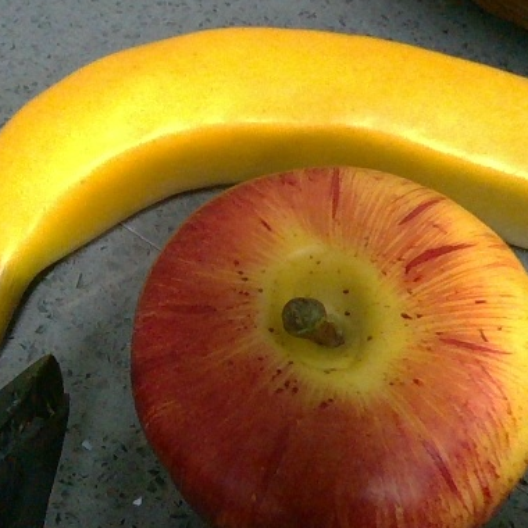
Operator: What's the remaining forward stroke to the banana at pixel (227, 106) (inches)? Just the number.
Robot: 2.1
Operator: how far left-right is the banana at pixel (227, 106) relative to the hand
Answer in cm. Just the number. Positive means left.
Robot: 1.1
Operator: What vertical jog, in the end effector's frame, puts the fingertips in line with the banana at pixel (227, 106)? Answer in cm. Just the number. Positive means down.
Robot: -3.2
